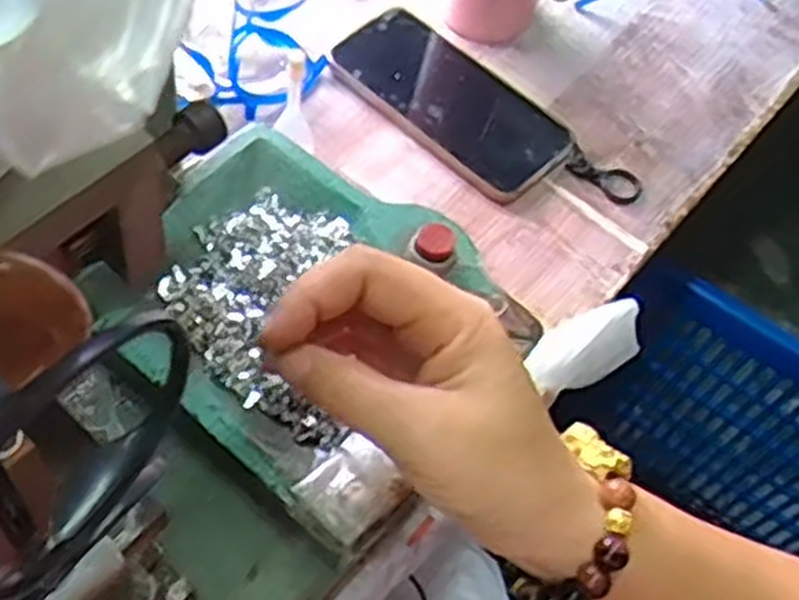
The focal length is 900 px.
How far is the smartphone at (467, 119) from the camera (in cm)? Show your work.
Edge pixels: (356, 29), (544, 176)
True span across the view: about 15.7 cm
Span in pixels = sqrt((544 - 356)^2 + (176 - 29)^2) = 239 px
Distance from the camera = focal length * true span / span in pixels = 900 * 15.7 / 239 = 59.1 cm
